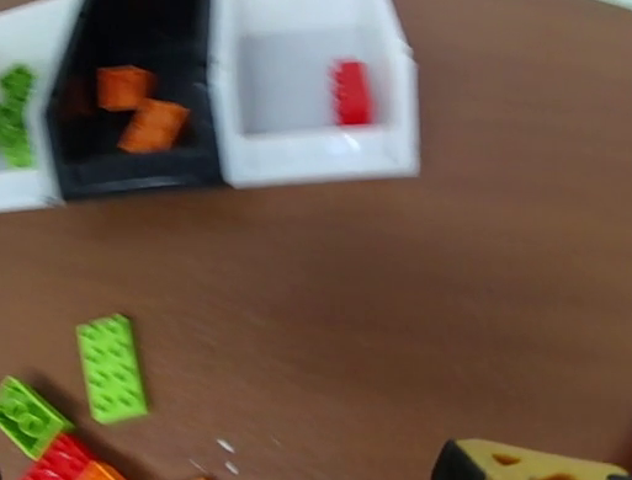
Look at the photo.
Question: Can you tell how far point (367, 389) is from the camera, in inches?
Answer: ~11.3 inches

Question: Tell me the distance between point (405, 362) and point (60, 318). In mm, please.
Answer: ~226 millimeters

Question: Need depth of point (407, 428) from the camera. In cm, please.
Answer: ~27.7 centimeters

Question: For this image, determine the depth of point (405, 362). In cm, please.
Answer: ~29.4 centimeters

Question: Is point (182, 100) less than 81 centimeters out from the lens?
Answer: Yes

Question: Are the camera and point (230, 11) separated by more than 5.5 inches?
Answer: Yes

